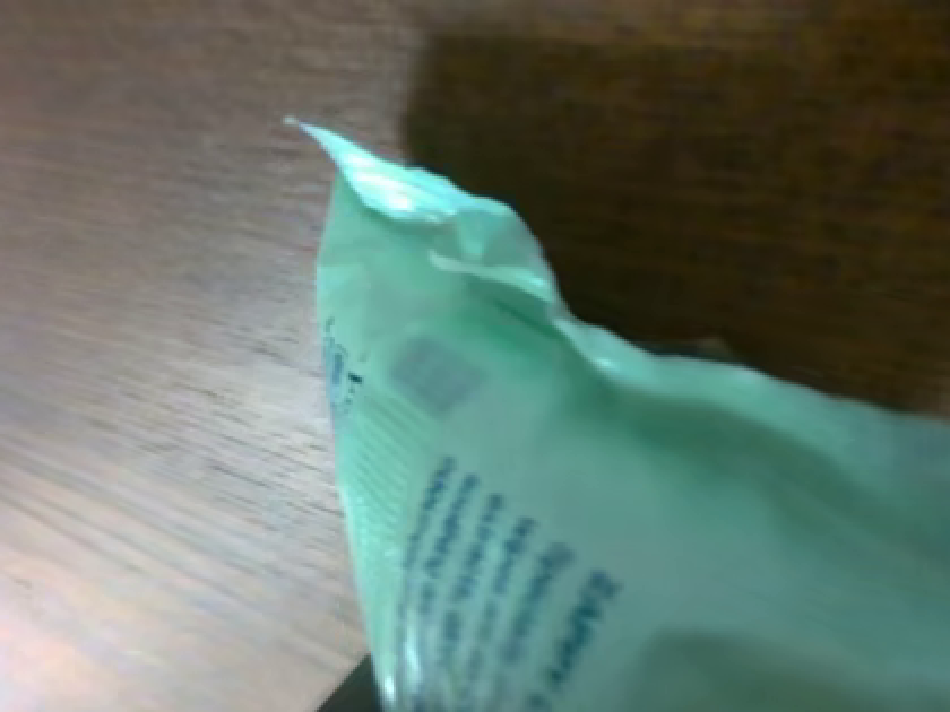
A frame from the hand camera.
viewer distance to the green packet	6 centimeters
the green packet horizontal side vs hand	Right
